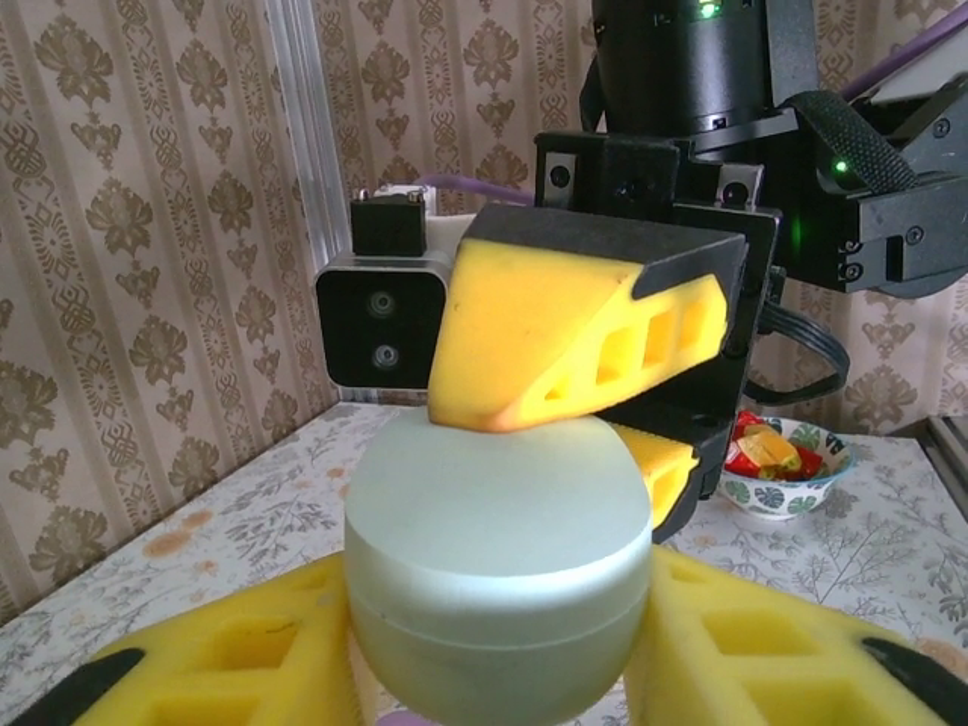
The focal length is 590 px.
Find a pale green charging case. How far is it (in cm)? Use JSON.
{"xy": [498, 561], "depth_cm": 6.2}
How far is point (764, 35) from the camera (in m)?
0.19
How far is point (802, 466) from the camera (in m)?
0.50
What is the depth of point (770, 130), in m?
0.19
